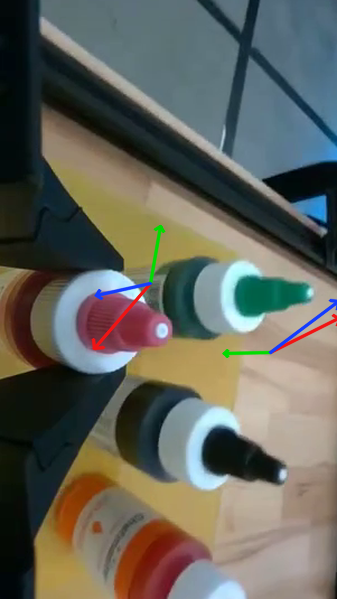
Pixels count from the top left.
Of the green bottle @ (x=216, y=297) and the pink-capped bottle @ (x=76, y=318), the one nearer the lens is the pink-capped bottle.
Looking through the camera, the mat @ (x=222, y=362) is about 0.26 metres away.
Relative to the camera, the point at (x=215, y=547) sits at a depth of 0.25 metres.
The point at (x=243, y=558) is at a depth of 0.27 metres.
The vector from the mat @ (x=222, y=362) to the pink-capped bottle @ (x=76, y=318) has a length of 0.19 metres.
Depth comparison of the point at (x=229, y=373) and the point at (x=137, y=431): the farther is the point at (x=229, y=373).
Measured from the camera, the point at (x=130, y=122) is 0.20 metres away.
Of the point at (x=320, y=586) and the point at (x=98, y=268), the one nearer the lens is the point at (x=98, y=268).
